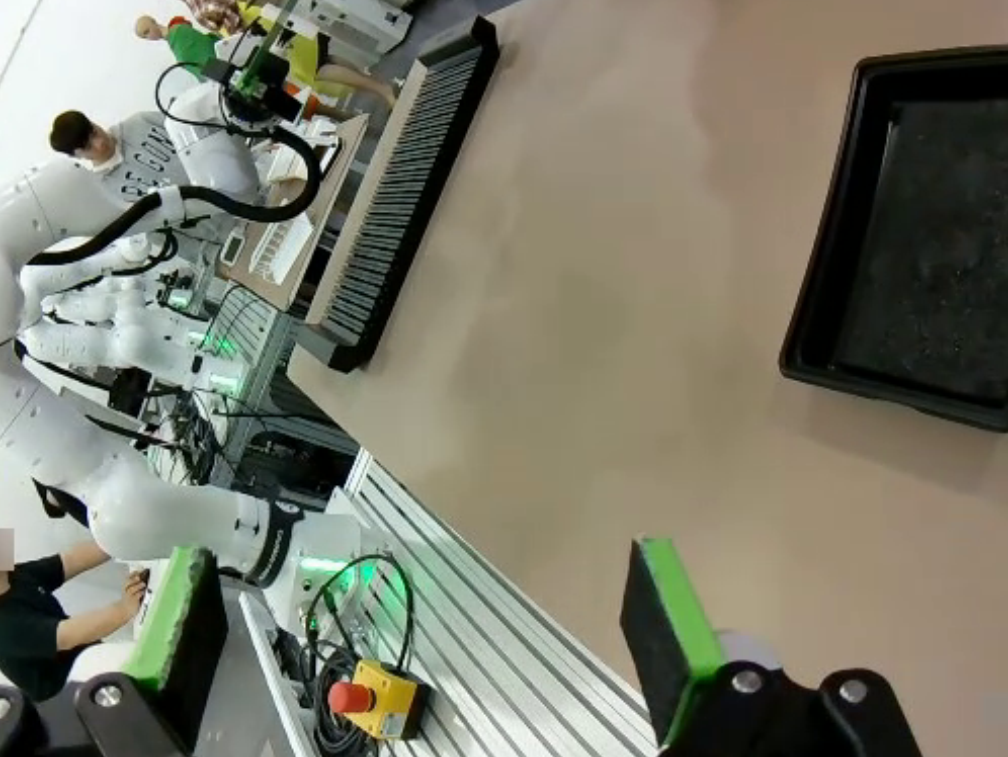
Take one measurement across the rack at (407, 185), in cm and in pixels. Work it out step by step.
Physical size ≈ 46.3 cm
Edges: (328, 364), (470, 24)
Apparent size = sqrt((470 - 328)^2 + (364 - 24)^2) = 368 px
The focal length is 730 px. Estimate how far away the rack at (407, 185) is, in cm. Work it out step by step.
Distance from the camera = focal length * physical size / apparent size = 730 * 46.3 / 368 = 91.8 cm
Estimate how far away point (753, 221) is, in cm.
41.2
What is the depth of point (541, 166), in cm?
67.3
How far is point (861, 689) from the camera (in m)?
0.094
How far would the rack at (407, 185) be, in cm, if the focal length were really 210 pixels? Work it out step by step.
Distance from the camera = focal length * physical size / apparent size = 210 * 46.3 / 368 = 26.4 cm
